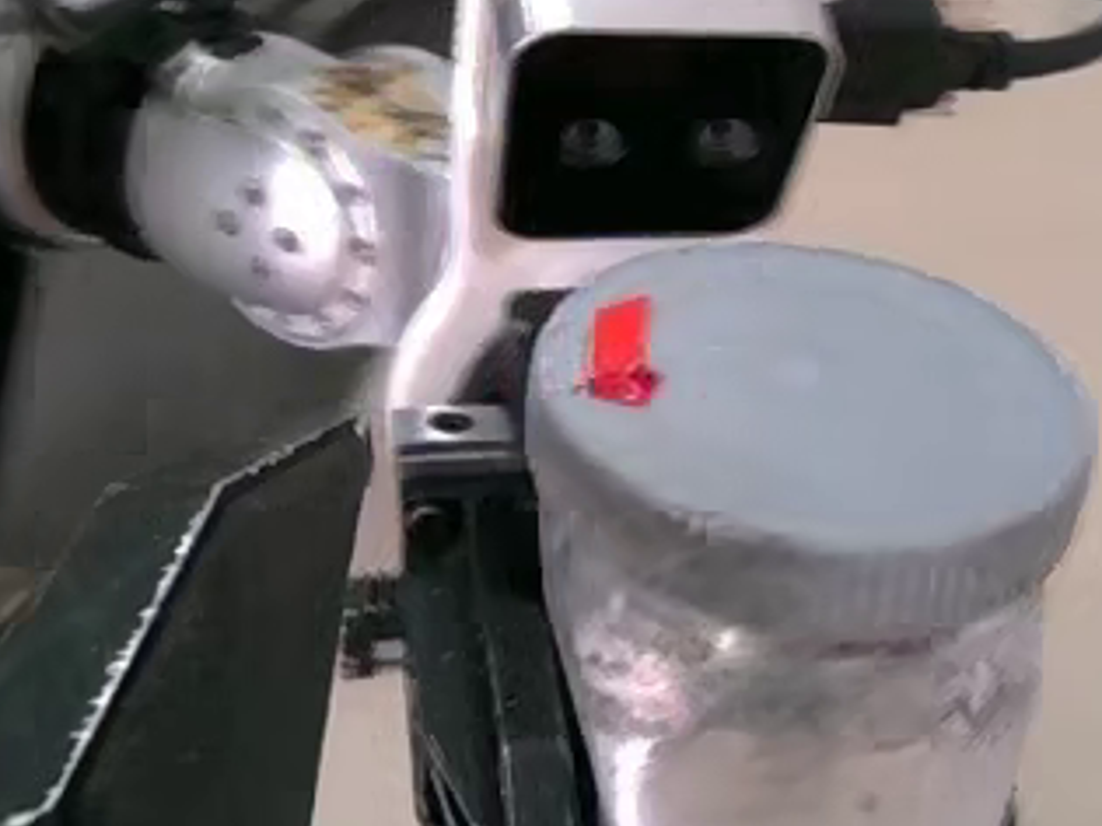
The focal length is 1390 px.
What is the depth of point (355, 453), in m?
0.095
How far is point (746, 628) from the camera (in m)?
0.103
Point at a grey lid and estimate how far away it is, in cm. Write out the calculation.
Pixel: (858, 456)
Endpoints: (530, 402), (1085, 478)
Span in pixels = sqrt((1085 - 530)^2 + (478 - 402)^2) = 560 px
Actual span: about 4.4 cm
Distance = focal length * actual span / span in pixels = 1390 * 4.4 / 560 = 10.9 cm
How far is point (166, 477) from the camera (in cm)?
7.8
